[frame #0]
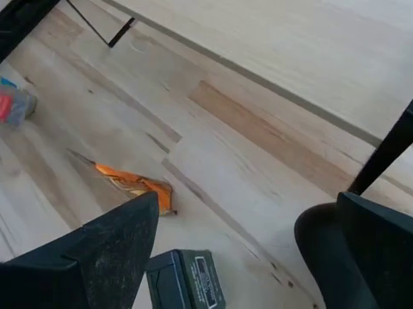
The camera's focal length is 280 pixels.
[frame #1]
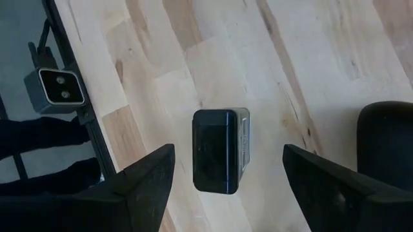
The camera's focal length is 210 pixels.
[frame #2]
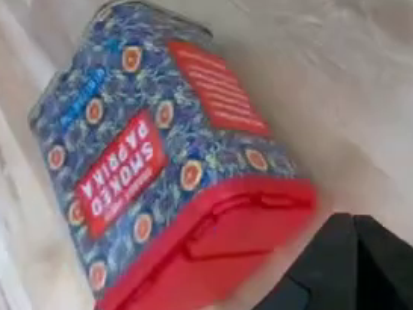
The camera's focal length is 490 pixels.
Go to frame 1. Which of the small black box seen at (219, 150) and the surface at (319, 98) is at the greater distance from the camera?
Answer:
the surface at (319, 98)
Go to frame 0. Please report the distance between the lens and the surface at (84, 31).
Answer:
roughly 475 millimeters
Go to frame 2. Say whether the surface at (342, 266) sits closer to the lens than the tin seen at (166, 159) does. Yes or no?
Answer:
yes
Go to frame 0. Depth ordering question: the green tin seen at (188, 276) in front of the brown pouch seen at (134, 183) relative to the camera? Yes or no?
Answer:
yes
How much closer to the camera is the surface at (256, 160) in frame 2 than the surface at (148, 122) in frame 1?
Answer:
113 millimeters
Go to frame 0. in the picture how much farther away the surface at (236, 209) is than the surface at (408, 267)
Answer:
roughly 227 millimeters
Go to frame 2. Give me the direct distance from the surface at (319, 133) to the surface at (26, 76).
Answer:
roughly 195 millimeters
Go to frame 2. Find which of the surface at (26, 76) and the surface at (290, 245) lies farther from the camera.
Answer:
the surface at (26, 76)
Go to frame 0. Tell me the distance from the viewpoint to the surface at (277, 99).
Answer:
roughly 323 millimeters
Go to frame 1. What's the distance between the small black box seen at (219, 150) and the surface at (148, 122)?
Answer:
roughly 135 millimeters
